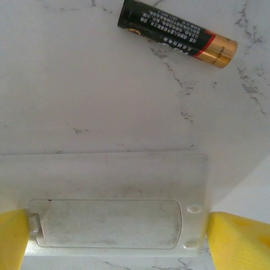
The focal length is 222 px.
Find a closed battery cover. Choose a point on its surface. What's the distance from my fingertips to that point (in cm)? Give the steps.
Where the fingertips would meet: at (117, 222), depth ~ 9.3 cm
Closed battery cover: at (105, 224), depth ~ 8.9 cm
Ahead = object depth - fingertip depth = 8.9 - 9.3 = -0.4 cm
Right of the fingertips ~ -0.5 cm
Down from the fingertips ~ -0.1 cm
Distance = sqrt(ahead**2 + right**2 + down**2) = sqrt((-0.4)**2 + (-0.5)**2 + (-0.1)**2) = 0.6 cm
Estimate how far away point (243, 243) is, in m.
0.067
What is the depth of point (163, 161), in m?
0.089
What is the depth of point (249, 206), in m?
0.111
